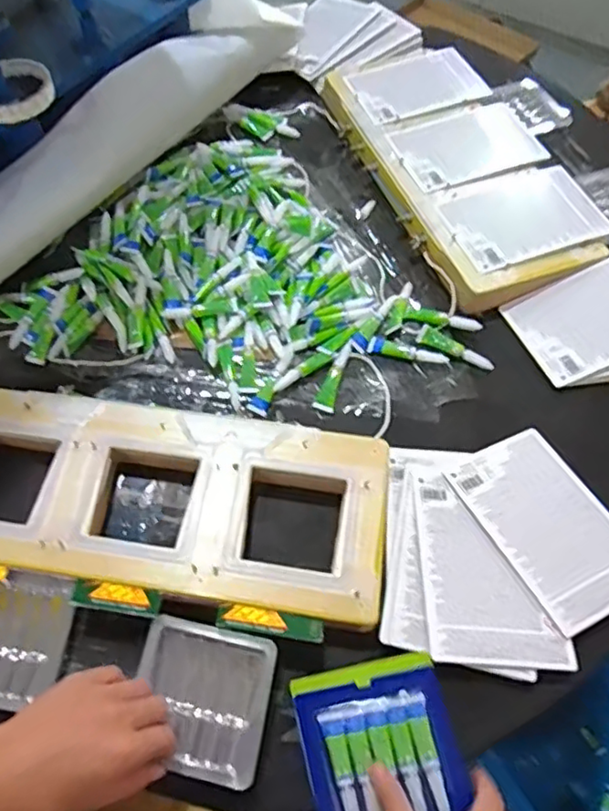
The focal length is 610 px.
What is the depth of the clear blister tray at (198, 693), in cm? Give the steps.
Endpoints: (218, 628), (184, 776)
True size ~ 11.8 cm
Apparent size = sqrt((218 - 184)**2 + (776 - 628)**2) = 152 px
Distance from the camera = focal length * true size / apparent size = 610 * 11.8 / 152 = 47.4 cm
